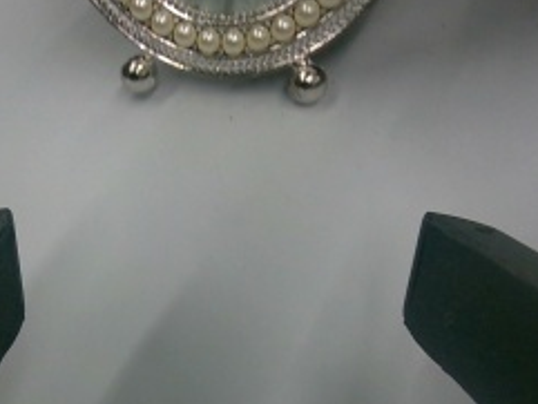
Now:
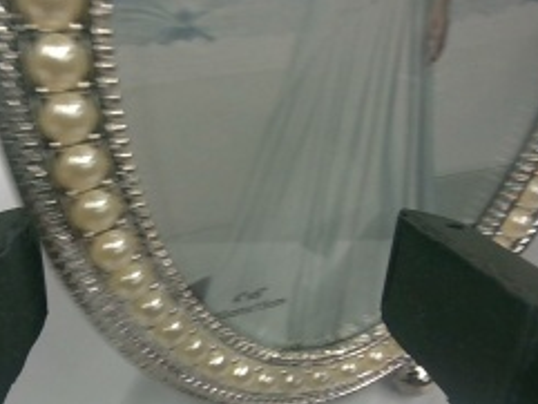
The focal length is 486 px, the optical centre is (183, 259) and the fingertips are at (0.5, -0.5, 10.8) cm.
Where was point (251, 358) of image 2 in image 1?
[192, 7]
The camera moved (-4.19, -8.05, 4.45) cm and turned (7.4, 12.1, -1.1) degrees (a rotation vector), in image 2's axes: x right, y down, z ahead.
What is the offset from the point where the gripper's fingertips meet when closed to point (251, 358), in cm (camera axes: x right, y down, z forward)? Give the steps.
Match in image 1: (192, 7)
Lens distortion: small
With the camera's turn undone = (192, 7) rotated by (-7.4, -12.1, 1.1) degrees = (95, 78)
Disparity in y = 78 − 358 = -280 px
Pixels from centre = 78 − 259 = -181 px
Depth = (focal length × move down − pixels from centre × move ahead) / disparity = (486 × (-8.05) − (-181) × 4.45) / (-280) = (-3912.3 − (-805.45)) / (-280) = -3106.85 / (-280) = 11.1 cm
Right of the camera = (x − centre x) × depth / focal length = (251 − 183) × 11.1 / 486 = 1.6 cm
Down from the camera = (y − centre y) × depth / focal length = (358 − 259) × 11.1 / 486 = 2.3 cm
Offset = (right, down, depth) − fingertips = (1.6, 2.3, 11.1) − (0.5, -0.5, 10.8) = (1.1, 2.8, 0.3) cm
If I closed now, would that point be between the fingertips? no
